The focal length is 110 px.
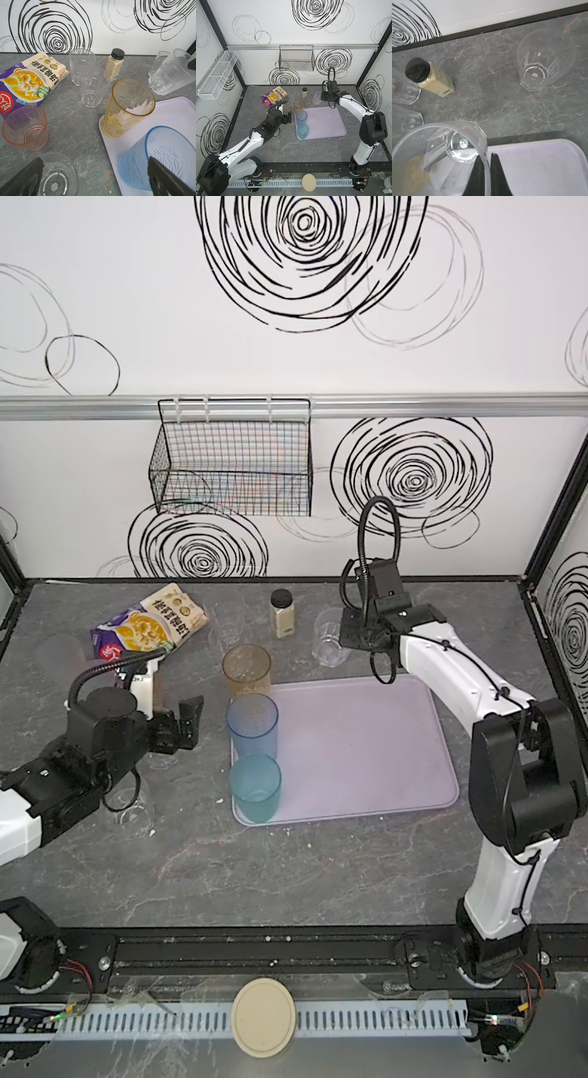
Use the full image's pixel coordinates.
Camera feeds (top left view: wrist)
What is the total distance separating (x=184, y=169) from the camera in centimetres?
17.2

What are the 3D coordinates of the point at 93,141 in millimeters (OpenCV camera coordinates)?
(-12, 105, 284)

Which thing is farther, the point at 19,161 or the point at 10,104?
the point at 10,104

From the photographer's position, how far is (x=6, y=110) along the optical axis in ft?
0.93

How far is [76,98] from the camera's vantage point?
0.35 metres

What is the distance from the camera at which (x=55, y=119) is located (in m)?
0.30

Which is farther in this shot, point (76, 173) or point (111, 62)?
point (111, 62)

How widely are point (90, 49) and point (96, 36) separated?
63mm

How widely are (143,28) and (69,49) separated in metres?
0.36

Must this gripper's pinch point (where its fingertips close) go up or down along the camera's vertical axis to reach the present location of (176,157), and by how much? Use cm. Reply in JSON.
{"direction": "down", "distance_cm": 4.3}

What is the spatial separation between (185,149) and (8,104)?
40.0 centimetres

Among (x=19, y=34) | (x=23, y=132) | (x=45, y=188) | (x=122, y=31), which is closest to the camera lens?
(x=45, y=188)

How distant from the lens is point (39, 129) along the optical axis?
273 mm

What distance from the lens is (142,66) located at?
0.53 meters

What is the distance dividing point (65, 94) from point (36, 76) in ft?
0.34

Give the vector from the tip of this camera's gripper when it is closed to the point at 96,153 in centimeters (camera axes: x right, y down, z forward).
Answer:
(-0.2, 7.5, 17.5)

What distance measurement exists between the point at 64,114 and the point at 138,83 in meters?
0.21

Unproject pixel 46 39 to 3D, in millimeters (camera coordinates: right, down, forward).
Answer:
(-215, -227, 456)

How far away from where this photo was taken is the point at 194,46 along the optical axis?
0.66m

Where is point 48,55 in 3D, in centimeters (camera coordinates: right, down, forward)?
(-20.2, -16.2, 44.3)

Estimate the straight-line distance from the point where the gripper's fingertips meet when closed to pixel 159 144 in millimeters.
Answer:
165

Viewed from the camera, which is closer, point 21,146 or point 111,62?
point 21,146

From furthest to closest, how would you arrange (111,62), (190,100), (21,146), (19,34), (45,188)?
(190,100), (19,34), (111,62), (45,188), (21,146)

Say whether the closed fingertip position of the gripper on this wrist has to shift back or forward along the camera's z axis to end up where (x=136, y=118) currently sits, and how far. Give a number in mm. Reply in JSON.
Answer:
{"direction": "forward", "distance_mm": 93}

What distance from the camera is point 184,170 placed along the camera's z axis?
0.17 meters

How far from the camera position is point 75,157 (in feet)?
0.84

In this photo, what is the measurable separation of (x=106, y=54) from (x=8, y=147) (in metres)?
0.51
